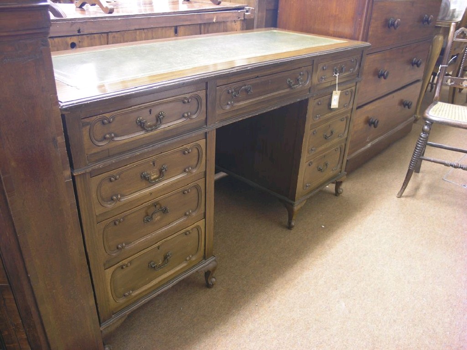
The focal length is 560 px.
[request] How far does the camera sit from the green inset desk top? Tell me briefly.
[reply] 211 centimetres from the camera.
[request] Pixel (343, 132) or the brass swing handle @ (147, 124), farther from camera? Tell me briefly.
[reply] My answer is pixel (343, 132).
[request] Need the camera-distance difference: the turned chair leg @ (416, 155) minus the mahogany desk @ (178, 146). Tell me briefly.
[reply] Close to 110 centimetres.
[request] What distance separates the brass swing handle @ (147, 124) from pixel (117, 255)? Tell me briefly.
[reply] It comes to 47 centimetres.
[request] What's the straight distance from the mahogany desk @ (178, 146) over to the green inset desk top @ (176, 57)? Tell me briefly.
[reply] Roughly 39 centimetres in a straight line.
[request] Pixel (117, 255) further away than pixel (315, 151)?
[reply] no
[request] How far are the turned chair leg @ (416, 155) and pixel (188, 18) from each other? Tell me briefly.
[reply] Somewhere around 143 centimetres.
